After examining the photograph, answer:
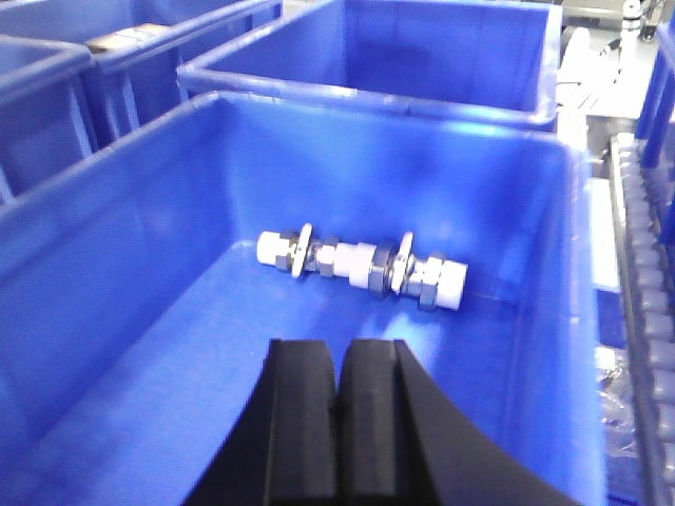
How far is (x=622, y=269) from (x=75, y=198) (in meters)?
0.525

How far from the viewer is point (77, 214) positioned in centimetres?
35.4

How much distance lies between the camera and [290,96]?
18.87 inches

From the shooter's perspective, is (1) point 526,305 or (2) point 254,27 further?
(2) point 254,27

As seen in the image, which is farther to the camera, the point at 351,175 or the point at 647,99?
the point at 647,99

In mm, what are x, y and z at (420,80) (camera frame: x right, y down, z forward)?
(137, -256, 857)

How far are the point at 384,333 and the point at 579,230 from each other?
180 millimetres

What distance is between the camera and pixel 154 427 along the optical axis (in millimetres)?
358

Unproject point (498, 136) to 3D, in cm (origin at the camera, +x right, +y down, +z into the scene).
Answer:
(13.1, -8.1, 42.5)

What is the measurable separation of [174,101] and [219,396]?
40.7 cm

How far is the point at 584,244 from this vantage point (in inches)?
11.79

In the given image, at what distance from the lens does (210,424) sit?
0.361m

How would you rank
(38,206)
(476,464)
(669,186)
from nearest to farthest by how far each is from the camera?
1. (476,464)
2. (38,206)
3. (669,186)

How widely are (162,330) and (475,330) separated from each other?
0.259m

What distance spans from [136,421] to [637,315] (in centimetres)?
43.4

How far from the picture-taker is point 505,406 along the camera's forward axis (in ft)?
1.224

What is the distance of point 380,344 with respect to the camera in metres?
0.110

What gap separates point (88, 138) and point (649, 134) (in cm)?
73.9

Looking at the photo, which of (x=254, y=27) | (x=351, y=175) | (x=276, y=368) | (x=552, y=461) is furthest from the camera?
(x=254, y=27)

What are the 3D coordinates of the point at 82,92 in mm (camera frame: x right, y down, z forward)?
(-259, -148, 538)

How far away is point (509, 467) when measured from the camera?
0.073m

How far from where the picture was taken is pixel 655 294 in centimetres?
49.8
